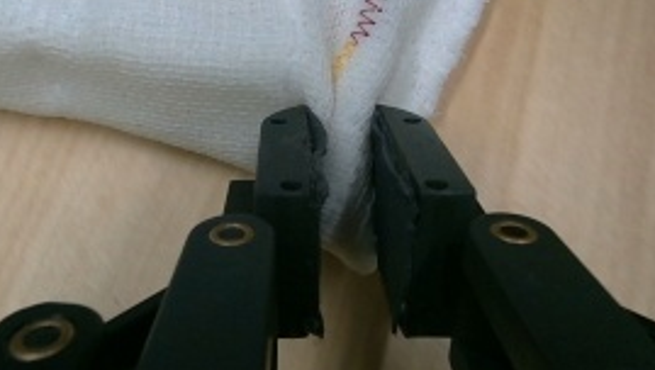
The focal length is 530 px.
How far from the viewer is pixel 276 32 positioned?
0.092 meters

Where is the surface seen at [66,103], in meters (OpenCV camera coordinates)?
(-0.055, -0.017, 0.108)

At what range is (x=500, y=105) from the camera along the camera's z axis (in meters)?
0.118

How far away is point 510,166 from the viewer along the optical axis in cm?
11.4

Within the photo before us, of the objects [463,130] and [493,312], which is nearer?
[493,312]

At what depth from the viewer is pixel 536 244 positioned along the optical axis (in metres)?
0.070

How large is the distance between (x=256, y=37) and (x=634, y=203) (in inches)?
3.30

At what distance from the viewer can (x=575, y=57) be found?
0.122 meters

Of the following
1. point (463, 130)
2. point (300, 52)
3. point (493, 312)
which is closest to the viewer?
point (493, 312)

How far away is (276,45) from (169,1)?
0.023 meters

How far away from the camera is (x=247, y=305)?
0.197 ft

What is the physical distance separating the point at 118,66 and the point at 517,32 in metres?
0.089

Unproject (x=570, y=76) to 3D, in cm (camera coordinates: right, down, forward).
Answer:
(5.5, -2.4, 12.0)

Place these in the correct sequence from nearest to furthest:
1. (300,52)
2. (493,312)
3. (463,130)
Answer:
(493,312), (300,52), (463,130)

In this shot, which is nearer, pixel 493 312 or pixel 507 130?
pixel 493 312

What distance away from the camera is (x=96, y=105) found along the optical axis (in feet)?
0.339

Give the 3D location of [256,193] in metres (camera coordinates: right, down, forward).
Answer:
(-0.010, 0.001, 0.074)

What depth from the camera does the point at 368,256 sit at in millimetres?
96

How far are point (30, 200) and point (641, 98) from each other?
0.444 feet

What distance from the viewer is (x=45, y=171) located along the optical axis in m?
0.113

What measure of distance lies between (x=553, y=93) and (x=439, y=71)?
2.9 cm

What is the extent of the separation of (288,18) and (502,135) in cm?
5.4

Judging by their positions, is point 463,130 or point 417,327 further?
point 463,130
